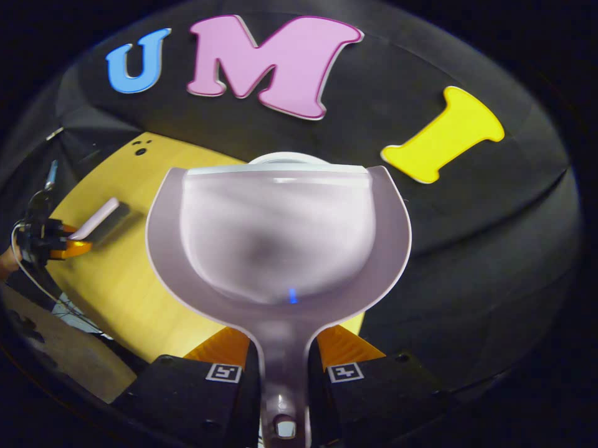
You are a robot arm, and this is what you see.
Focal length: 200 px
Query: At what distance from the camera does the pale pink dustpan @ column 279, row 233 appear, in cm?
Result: It's 18 cm away.
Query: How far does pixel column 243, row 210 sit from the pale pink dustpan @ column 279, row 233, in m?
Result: Best guess: 0.04 m.
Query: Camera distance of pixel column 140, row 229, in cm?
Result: Pixel column 140, row 229 sits about 42 cm away.
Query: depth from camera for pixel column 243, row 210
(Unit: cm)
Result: 18 cm from the camera.
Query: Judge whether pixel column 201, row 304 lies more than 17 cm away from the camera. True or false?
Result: False.
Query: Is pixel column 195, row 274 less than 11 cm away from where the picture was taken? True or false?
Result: False.
